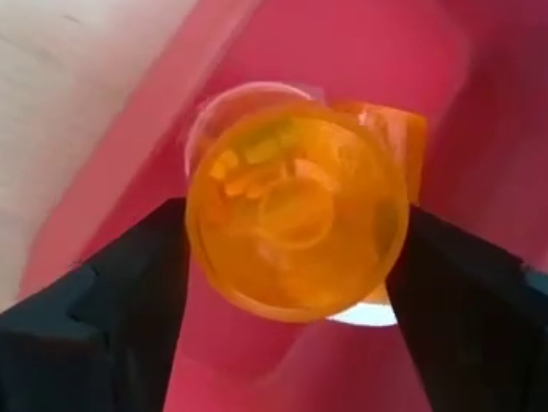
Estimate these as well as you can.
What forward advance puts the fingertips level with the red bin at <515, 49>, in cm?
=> 10.2 centimeters.
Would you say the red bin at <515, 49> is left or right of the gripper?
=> Right.
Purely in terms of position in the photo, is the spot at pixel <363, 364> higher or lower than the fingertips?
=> Lower.
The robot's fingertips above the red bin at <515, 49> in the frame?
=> No.
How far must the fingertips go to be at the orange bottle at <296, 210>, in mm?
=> 25 millimeters.
